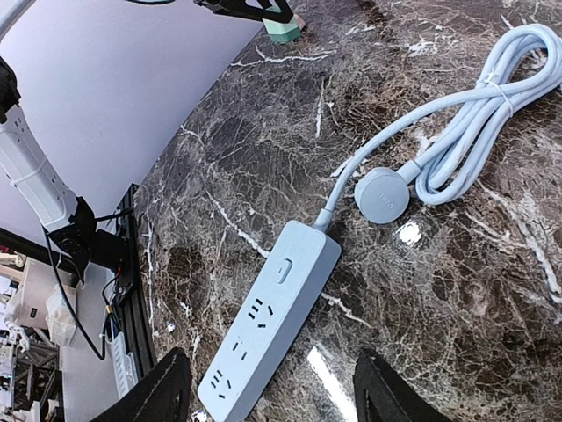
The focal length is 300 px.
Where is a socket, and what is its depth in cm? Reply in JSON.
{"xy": [290, 283], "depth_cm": 20.8}
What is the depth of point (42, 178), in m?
0.338
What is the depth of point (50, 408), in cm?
54.3
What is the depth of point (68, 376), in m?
0.544
